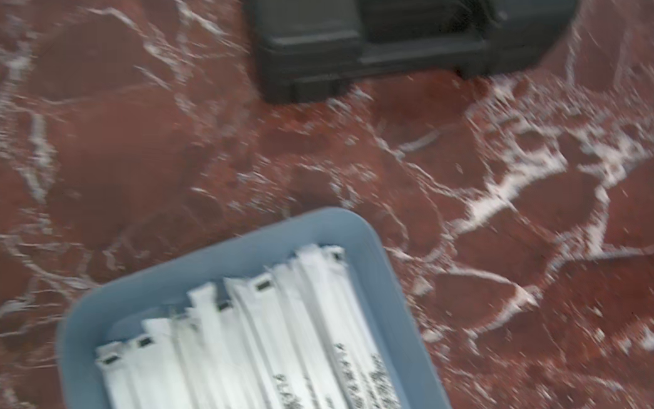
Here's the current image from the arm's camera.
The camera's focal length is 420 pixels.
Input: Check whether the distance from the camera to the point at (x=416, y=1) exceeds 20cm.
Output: Yes.
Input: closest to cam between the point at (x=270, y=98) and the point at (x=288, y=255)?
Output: point at (x=288, y=255)
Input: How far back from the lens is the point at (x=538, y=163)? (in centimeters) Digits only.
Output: 34.2
